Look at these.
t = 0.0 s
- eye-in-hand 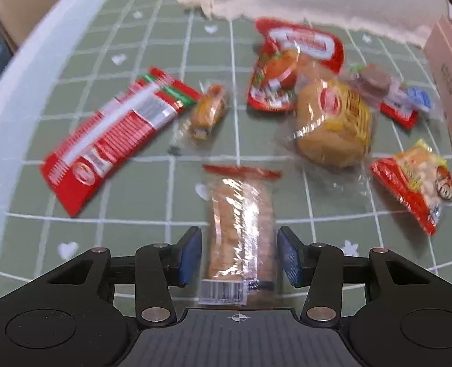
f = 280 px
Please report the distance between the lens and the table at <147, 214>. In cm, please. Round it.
18cm.
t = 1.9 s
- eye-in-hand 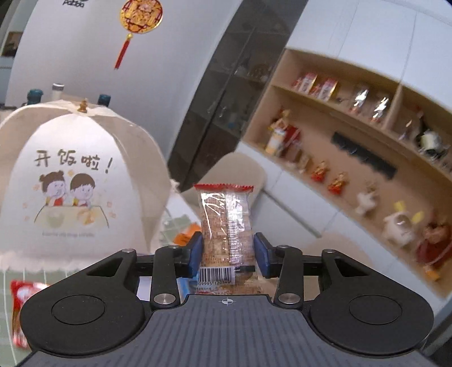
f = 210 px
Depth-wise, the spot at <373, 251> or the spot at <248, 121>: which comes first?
The spot at <373, 251>.
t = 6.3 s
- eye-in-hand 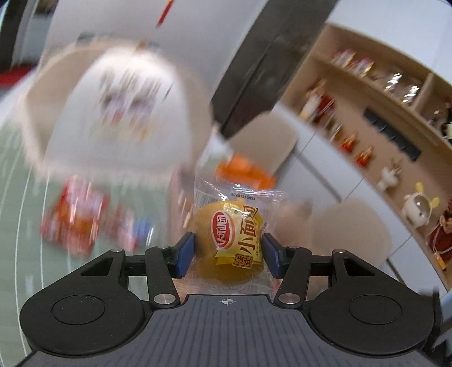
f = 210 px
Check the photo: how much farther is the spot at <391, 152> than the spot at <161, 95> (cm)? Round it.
58cm.
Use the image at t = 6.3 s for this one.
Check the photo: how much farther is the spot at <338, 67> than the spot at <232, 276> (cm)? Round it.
98cm.
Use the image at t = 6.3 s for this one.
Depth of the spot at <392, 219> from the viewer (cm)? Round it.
79cm.
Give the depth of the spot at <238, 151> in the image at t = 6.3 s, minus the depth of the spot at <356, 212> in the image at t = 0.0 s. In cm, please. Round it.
131cm.
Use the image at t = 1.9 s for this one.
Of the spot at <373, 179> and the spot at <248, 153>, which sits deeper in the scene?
The spot at <248, 153>.
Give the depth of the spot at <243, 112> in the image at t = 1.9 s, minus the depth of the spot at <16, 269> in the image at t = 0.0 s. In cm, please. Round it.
145cm.
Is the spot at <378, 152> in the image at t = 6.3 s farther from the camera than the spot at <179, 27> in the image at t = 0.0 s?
Yep.
